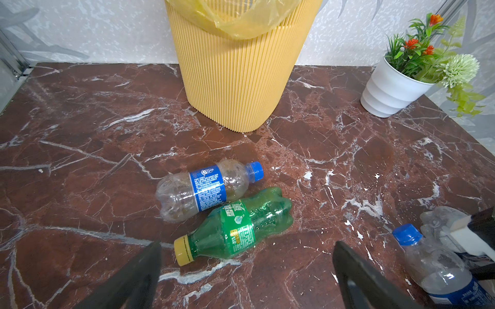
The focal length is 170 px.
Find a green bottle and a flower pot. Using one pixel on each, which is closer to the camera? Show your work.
Green bottle: pixel (256, 217), depth ~ 22.2 cm
Flower pot: pixel (390, 90), depth ~ 41.5 cm
Depths: 22.2 < 41.5
Closer to the camera: green bottle
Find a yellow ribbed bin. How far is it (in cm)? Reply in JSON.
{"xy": [236, 74], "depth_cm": 26.4}
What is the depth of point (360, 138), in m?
0.424
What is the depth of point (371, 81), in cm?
45.7
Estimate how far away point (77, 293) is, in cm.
20.4
